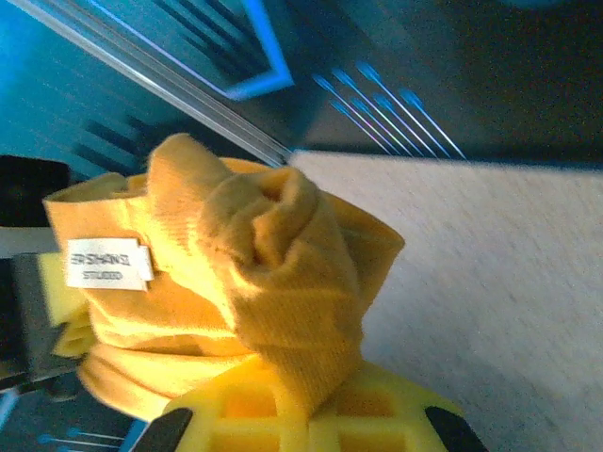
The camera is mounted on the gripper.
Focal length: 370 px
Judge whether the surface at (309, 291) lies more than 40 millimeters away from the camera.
yes
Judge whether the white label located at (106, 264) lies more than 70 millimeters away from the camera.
yes
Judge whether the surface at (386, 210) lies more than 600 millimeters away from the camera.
no
